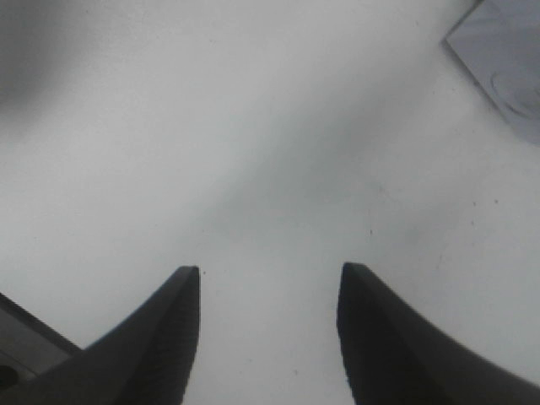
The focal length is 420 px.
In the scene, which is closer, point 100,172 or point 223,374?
point 100,172

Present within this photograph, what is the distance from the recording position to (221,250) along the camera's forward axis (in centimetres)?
29.0

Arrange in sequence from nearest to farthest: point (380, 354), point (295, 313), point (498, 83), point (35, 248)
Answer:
point (380, 354), point (498, 83), point (35, 248), point (295, 313)

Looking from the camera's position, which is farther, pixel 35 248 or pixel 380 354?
pixel 35 248

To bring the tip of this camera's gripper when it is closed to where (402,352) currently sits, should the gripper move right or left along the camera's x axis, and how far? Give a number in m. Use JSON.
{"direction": "right", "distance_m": 0.024}

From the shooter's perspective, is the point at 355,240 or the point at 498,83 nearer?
the point at 498,83

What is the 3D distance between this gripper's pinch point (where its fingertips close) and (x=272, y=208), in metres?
0.168

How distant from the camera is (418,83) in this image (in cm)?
27.9

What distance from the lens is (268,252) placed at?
0.966ft

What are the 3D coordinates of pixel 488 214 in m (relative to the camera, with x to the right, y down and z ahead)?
(0.158, 0.021, 0.308)

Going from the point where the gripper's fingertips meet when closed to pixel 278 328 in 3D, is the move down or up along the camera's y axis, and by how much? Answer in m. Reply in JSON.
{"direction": "down", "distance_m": 0.073}

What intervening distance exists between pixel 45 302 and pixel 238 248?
13.3 centimetres

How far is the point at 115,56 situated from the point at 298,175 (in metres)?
0.135

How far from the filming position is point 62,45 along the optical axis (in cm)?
24.9

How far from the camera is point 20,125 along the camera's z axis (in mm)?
257

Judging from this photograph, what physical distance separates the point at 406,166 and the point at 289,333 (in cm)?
14.7

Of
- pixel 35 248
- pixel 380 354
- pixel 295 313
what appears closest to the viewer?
pixel 380 354

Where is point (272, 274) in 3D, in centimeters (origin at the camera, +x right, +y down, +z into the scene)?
(0.2, 6.3, 29.9)

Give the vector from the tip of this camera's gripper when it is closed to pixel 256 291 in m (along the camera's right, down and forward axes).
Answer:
(-0.009, 0.044, 0.180)

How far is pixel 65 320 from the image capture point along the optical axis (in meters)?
0.288

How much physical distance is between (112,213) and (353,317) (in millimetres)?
208

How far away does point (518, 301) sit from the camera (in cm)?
32.9

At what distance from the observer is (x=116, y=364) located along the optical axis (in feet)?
0.230

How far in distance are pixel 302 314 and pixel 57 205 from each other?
183mm

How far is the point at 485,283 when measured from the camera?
0.321 meters

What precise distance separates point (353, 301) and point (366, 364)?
1.5 centimetres

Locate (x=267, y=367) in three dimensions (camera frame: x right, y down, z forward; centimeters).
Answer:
(-0.2, 13.5, 31.6)
